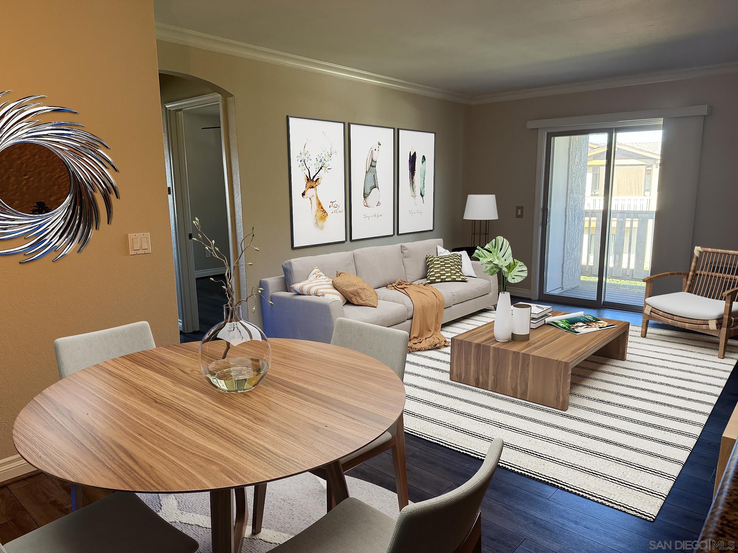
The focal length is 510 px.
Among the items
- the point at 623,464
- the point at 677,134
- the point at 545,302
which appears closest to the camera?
the point at 623,464

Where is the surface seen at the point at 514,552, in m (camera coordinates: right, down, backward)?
(0.57, 1.08, -2.00)

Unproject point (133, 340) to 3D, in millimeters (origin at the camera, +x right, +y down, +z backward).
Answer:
(-1046, 285, -2277)

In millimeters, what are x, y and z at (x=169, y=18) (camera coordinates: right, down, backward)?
(-1384, -1785, -3547)

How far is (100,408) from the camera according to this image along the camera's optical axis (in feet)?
5.00

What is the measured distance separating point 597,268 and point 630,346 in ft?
6.07

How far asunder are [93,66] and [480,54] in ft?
10.5

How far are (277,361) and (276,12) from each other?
256cm

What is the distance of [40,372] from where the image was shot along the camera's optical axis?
103 inches

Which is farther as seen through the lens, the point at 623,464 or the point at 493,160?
the point at 493,160

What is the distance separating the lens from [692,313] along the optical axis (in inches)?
171

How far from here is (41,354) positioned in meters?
2.61

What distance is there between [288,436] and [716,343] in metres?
4.71

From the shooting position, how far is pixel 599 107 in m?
5.88

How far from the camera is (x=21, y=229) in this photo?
2471 mm

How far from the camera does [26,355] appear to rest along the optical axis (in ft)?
8.41

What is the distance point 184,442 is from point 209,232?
716 centimetres

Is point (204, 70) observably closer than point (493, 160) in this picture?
Yes

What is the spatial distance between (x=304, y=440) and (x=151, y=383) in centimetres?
70

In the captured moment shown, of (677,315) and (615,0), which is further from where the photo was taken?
(677,315)

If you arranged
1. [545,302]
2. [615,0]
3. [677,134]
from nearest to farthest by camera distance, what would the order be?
[615,0]
[677,134]
[545,302]

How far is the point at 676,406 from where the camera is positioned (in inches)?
130

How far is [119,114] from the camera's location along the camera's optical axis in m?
2.77
